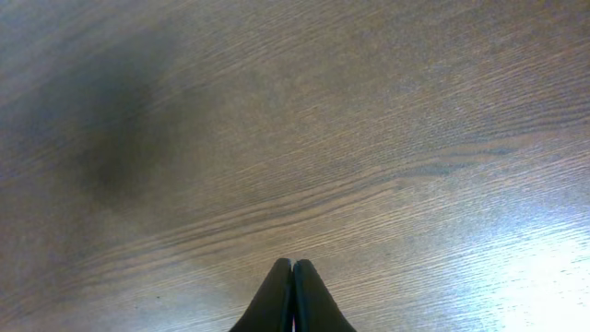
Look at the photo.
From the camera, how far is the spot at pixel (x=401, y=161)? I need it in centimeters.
28.1
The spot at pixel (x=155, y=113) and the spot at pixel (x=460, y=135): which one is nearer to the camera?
spot at pixel (x=460, y=135)
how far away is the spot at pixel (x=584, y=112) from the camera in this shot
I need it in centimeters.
25.0
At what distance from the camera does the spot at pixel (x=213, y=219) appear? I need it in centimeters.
32.2
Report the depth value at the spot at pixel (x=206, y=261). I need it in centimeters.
32.1
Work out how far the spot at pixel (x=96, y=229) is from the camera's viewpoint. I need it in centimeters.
35.7
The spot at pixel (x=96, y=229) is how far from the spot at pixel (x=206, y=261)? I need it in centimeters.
15.0
